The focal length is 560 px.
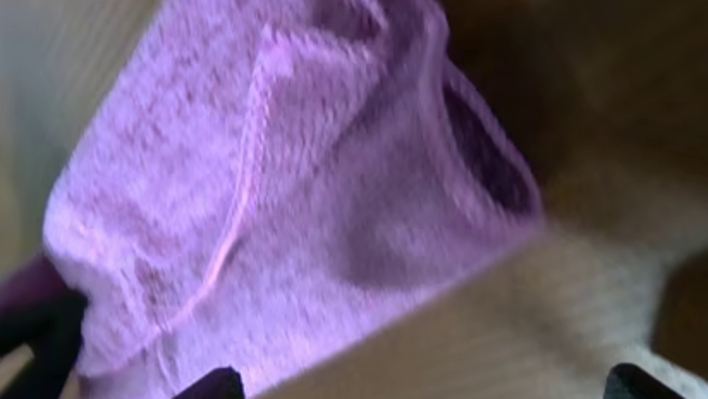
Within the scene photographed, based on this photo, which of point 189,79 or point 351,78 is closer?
point 351,78

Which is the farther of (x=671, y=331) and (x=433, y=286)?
(x=433, y=286)

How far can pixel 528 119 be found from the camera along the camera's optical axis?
0.106m

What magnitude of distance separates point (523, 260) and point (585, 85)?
37 millimetres

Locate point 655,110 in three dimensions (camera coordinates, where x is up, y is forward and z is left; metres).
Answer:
(0.015, 0.088, -0.051)

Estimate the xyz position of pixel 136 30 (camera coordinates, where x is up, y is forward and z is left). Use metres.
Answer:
(0.061, 0.210, 0.077)

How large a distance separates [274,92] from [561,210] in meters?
0.073

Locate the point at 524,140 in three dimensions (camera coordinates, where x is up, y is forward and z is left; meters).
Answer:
(0.012, 0.107, -0.034)

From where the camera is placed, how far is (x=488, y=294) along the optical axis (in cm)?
12.0

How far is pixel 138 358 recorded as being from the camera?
0.238m

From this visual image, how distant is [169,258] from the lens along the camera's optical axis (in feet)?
0.657

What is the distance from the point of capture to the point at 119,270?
0.748 ft

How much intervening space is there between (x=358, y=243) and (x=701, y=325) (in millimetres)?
76

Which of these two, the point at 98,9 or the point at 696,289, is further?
the point at 98,9

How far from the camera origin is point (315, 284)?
0.151m

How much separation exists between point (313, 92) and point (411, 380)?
7.6cm

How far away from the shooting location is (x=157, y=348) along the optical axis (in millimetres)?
224

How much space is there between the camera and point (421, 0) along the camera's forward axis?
0.114m

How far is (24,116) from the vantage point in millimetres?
313

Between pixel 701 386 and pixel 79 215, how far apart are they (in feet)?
0.686

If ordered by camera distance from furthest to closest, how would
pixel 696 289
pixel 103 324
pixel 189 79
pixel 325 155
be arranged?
pixel 103 324 → pixel 189 79 → pixel 325 155 → pixel 696 289

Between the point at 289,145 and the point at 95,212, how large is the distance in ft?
0.348

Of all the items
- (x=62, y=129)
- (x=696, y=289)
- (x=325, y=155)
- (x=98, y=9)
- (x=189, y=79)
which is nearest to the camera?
(x=696, y=289)
